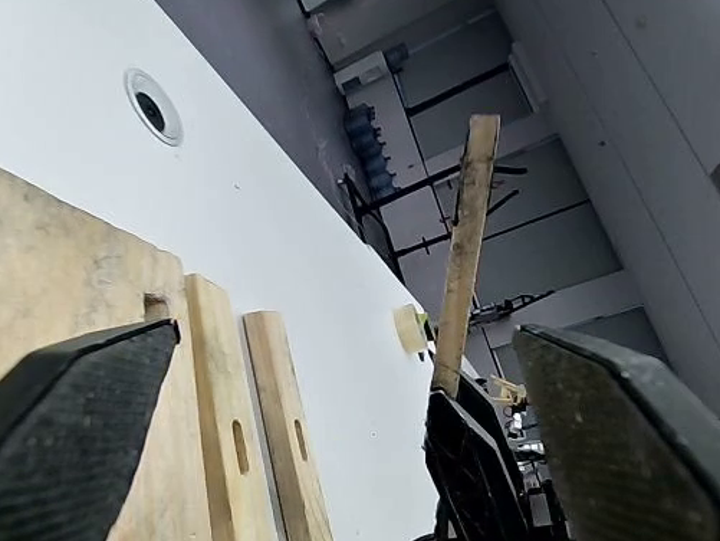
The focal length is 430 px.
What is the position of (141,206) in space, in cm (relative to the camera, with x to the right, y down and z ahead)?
(-13.8, -4.0, 28.1)

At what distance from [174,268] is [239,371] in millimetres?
76

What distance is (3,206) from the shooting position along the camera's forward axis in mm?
164

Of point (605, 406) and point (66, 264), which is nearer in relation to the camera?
point (605, 406)

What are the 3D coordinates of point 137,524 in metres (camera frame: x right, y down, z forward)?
(-0.085, 0.097, 0.158)

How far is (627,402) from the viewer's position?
0.059m

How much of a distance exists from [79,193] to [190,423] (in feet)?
0.448

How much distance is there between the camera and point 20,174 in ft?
0.682

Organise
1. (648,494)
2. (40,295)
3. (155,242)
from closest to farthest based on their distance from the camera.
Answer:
(648,494) < (40,295) < (155,242)

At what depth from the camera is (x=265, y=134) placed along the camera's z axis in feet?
1.801

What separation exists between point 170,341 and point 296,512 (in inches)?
10.05

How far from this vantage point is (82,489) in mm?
61

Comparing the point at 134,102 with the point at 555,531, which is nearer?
the point at 555,531

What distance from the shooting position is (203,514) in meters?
0.192

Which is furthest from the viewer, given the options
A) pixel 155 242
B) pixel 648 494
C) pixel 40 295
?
pixel 155 242

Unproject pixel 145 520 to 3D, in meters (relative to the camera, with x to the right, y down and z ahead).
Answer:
(-0.084, 0.098, 0.162)

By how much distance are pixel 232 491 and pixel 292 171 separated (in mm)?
450

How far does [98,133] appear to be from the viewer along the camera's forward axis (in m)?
0.271

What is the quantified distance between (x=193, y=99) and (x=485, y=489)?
1.274ft

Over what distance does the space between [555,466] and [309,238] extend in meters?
0.507

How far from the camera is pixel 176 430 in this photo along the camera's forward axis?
19.7cm

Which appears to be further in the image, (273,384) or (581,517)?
(273,384)

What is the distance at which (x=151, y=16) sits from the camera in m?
0.387
